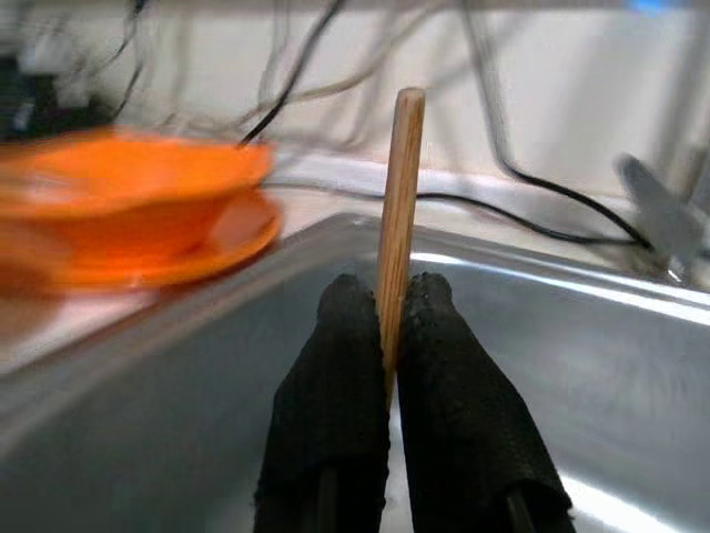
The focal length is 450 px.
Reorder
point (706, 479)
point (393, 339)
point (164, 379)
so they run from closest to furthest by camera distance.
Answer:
point (393, 339)
point (164, 379)
point (706, 479)

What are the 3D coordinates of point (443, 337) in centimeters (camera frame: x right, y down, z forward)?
(1.4, 1.2, 7.3)

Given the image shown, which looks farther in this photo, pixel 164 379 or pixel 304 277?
pixel 304 277

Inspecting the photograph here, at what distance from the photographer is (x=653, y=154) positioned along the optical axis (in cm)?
34.9

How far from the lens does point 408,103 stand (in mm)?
92

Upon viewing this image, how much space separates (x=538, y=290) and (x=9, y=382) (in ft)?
1.023

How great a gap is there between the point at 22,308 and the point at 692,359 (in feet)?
1.326

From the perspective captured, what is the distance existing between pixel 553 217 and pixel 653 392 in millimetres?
156

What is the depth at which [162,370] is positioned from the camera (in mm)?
232

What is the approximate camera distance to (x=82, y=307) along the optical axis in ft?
0.811

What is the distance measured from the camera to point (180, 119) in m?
0.581

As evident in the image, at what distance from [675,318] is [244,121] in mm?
457

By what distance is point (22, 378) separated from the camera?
19.2cm

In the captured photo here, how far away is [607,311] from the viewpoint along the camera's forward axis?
0.304 meters

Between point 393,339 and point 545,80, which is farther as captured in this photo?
point 545,80

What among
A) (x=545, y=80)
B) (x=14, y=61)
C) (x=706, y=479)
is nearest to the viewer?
(x=706, y=479)

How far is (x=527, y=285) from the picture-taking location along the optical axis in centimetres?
32.5

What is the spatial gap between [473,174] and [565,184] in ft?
0.268

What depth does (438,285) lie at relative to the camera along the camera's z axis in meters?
0.089

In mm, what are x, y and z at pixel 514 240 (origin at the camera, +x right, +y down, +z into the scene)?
(135, -18, 376)

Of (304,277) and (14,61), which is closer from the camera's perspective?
(304,277)

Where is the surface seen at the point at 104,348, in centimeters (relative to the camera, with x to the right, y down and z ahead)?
(-12.2, 4.2, 21.6)

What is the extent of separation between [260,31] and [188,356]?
380 millimetres
